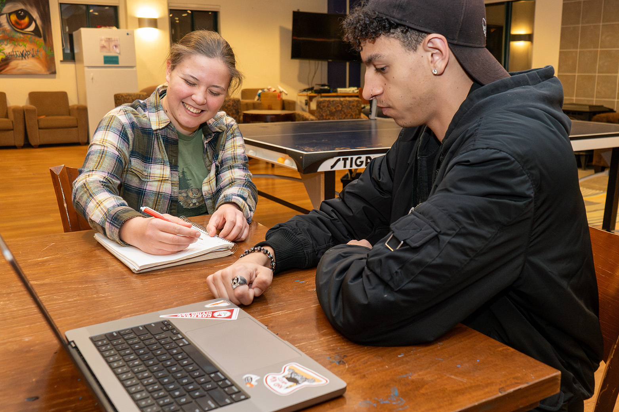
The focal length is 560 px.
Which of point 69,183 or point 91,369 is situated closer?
point 91,369

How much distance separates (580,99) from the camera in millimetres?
7586

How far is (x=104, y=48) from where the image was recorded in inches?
342

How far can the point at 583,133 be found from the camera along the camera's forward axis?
328cm

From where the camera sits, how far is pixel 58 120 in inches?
340

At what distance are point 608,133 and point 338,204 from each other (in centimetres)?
272

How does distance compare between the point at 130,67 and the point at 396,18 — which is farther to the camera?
the point at 130,67

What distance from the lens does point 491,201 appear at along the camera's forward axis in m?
0.76

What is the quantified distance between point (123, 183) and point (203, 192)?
0.23 meters

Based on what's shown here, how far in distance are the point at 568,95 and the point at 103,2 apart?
7425 millimetres

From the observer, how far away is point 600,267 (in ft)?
3.30

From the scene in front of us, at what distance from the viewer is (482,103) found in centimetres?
93

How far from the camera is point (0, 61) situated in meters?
8.92

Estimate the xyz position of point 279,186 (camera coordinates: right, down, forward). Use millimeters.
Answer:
(-318, -206, 5911)

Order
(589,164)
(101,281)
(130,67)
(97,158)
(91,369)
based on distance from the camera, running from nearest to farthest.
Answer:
(91,369)
(101,281)
(97,158)
(589,164)
(130,67)

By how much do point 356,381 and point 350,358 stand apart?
6 centimetres

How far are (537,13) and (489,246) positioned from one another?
8342mm

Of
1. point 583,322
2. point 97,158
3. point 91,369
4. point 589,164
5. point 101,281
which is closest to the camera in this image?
point 91,369

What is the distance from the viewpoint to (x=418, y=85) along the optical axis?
3.33 ft

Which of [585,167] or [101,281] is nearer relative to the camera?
[101,281]

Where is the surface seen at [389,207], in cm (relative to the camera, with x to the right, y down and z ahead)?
(19, 0, 130)

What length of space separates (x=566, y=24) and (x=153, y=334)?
825 cm

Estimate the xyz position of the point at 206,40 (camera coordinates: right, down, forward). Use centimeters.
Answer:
(-30, -48, 165)
